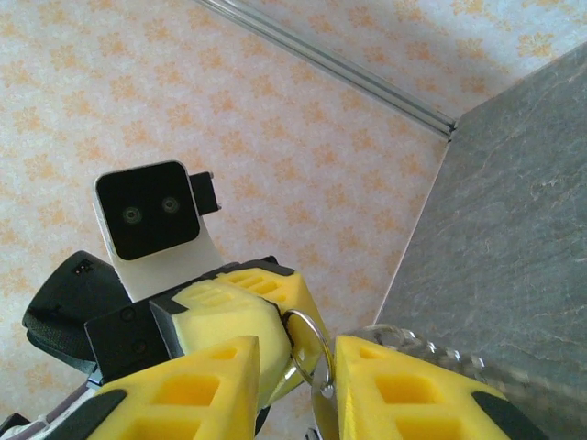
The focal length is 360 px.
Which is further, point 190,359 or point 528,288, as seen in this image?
point 528,288

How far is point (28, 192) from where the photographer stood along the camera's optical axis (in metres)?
0.683

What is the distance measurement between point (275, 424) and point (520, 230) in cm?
60.1

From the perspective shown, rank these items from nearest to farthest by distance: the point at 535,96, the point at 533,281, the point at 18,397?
the point at 533,281, the point at 535,96, the point at 18,397

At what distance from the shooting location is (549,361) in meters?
0.328

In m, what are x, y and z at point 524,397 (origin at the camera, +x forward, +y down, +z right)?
(0.335, 0.170, 0.214)

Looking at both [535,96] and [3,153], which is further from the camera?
[3,153]

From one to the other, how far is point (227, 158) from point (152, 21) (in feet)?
1.062

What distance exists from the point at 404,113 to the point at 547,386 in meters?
0.625

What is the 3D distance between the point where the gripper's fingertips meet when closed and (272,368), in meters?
0.014

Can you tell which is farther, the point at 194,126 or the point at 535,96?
the point at 194,126

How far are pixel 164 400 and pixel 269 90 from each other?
0.768 meters

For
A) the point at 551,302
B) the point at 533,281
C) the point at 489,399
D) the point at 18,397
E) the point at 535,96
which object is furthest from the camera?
the point at 18,397

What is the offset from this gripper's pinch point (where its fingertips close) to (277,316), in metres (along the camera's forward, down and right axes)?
(0.012, -0.006, -0.006)

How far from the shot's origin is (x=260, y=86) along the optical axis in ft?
2.523

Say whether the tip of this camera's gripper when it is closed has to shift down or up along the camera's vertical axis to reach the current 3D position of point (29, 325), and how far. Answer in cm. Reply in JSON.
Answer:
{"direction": "down", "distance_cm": 3.0}

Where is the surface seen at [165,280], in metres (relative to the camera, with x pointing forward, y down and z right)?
(0.171, 0.031, -0.063)

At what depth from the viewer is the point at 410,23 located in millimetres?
603

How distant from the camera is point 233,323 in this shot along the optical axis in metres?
0.108

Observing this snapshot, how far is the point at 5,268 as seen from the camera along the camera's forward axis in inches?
26.37

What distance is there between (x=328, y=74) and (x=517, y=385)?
0.673 m

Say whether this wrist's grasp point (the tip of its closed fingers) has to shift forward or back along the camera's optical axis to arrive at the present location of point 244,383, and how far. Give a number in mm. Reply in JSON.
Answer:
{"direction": "back", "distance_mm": 20}

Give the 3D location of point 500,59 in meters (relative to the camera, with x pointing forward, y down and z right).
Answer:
(0.585, -0.260, 0.335)

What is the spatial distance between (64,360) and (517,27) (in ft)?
2.192

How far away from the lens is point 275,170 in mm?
764

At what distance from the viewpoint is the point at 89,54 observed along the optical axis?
715 millimetres

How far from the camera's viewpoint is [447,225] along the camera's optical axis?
1.974 ft
